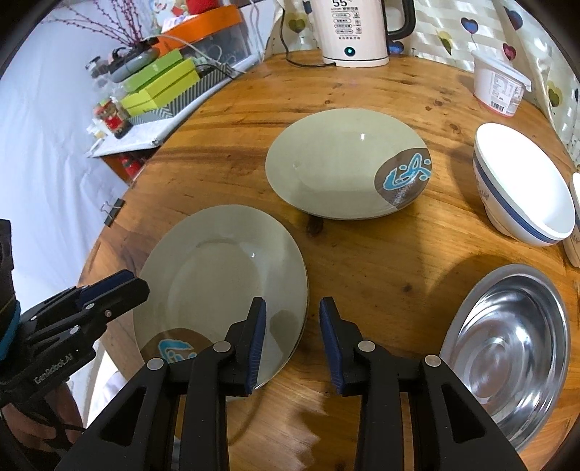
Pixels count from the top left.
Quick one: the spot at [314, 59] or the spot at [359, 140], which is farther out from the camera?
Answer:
The spot at [314, 59]
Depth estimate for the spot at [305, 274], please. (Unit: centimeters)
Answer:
~13.2 cm
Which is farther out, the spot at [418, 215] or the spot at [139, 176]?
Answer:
The spot at [139, 176]
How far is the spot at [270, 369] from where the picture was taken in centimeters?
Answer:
~11.0 cm
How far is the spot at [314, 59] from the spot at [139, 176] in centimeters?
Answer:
~44.1 cm
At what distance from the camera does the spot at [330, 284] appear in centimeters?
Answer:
~14.9 cm
